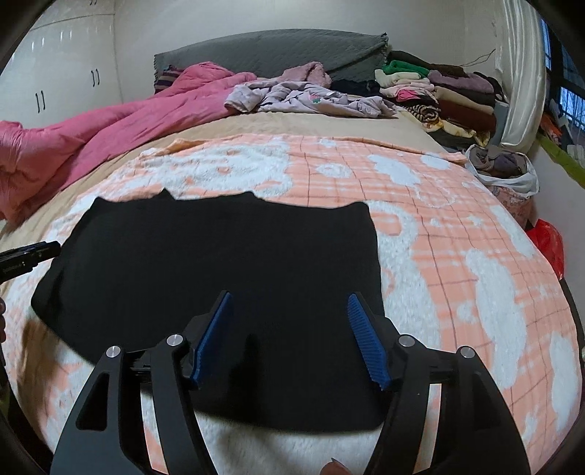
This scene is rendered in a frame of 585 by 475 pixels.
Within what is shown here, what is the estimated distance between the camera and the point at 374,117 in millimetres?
764

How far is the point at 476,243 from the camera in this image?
23.1 centimetres

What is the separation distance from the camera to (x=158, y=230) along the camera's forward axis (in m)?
0.24

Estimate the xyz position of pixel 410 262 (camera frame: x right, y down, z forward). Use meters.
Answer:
(0.126, 0.024, 0.213)

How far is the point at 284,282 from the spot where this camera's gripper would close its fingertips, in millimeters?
57

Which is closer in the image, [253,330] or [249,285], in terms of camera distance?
[253,330]

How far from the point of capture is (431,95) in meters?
1.05

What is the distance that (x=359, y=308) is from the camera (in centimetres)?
10.6

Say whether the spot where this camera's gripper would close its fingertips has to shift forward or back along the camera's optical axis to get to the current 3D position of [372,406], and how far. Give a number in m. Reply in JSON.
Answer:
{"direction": "back", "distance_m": 0.025}

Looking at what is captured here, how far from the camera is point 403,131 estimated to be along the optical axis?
0.64 metres

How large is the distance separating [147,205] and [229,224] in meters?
0.14

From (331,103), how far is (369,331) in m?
0.85

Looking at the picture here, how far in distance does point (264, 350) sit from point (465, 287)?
0.21m

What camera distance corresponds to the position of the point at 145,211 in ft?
0.88

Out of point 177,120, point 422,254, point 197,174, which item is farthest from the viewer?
point 177,120

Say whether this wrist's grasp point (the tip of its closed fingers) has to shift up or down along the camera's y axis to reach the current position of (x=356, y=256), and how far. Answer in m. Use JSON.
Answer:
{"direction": "up", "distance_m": 0.021}

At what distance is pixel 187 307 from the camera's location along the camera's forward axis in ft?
0.55

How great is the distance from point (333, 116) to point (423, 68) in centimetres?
111.4

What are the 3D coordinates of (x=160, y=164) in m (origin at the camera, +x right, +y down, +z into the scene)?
(-0.294, -0.169, 0.422)

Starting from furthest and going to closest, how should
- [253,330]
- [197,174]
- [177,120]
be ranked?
[177,120]
[197,174]
[253,330]

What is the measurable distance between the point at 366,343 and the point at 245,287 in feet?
0.39

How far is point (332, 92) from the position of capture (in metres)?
0.85

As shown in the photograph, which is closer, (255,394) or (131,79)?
(255,394)

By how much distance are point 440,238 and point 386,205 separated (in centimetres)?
8.9

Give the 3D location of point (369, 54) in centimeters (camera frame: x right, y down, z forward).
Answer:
(64.2, -153.1, 128.8)

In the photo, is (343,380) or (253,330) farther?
(253,330)

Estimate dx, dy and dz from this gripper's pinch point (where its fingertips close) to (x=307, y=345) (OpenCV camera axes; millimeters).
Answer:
(10, 37, 14)
